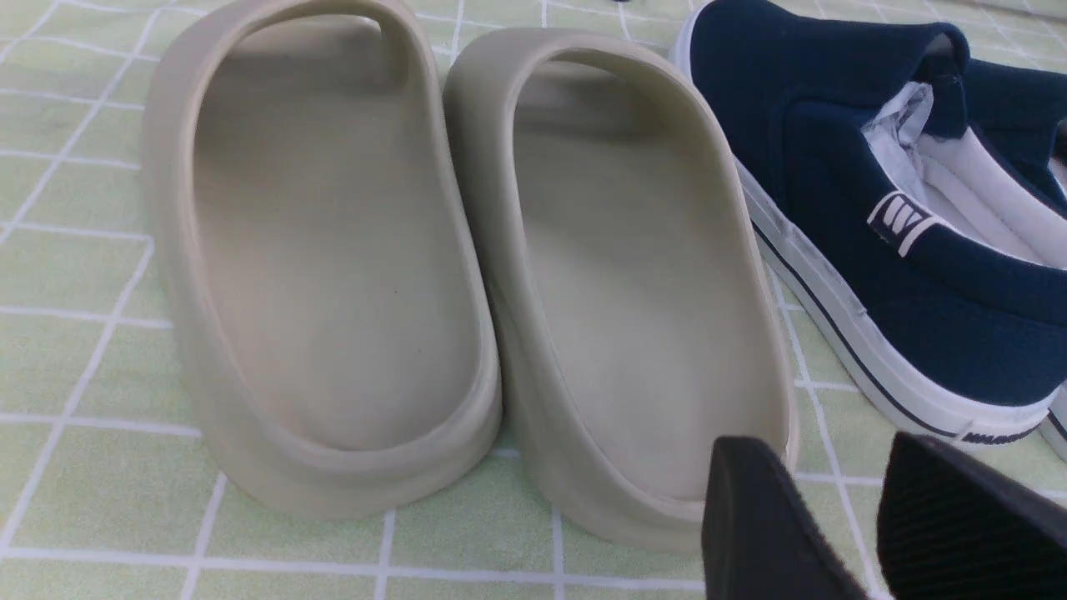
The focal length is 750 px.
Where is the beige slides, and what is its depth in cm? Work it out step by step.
Position in the image: (468, 250)
Endpoints: (166, 287), (467, 222)
Apparent span = sqrt((467 - 166)^2 + (287 - 222)^2) = 308 px
Actual span ≈ 9.0 cm
Depth = focal length * actual span / apparent span = 750 * 9.0 / 308 = 21.9 cm
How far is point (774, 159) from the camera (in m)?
0.31
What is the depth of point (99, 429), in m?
0.21
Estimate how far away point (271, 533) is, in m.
0.20
